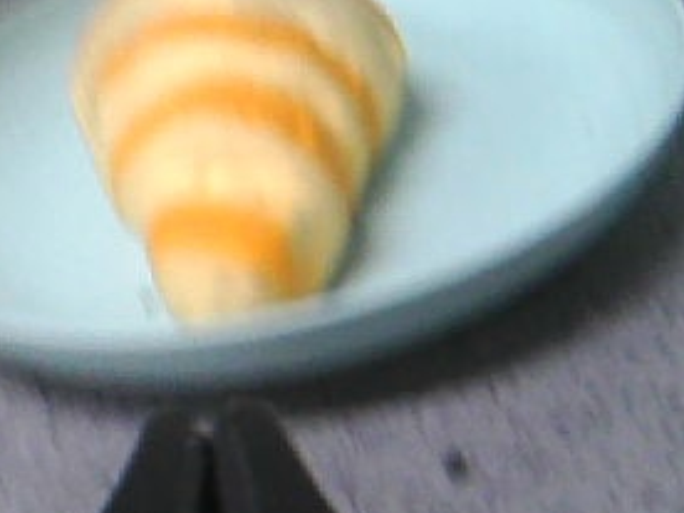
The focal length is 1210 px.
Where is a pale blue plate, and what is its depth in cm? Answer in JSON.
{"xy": [551, 45], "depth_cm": 31.8}
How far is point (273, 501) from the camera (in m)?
0.09
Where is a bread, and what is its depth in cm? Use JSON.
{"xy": [239, 80], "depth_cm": 26.2}
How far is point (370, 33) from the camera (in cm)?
28.8
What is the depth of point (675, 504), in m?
0.19
